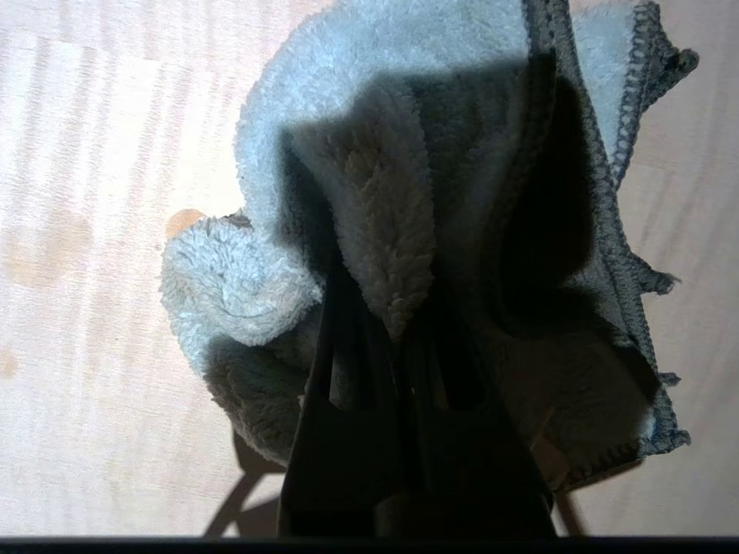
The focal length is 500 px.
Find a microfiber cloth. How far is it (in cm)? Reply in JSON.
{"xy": [439, 121], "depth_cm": 12.1}
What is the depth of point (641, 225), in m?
0.15
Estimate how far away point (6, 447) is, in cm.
17.4
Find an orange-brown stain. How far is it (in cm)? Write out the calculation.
Location: (42, 251)
Endpoints: (37, 228), (62, 275)
Apparent size = √((62 - 37)² + (275 - 228)²) = 53 px
Actual size ≈ 1.6 cm
Distance = focal length × actual size / apparent size = 500 × 1.6 / 53 = 15.1 cm
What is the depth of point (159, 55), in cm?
14.3
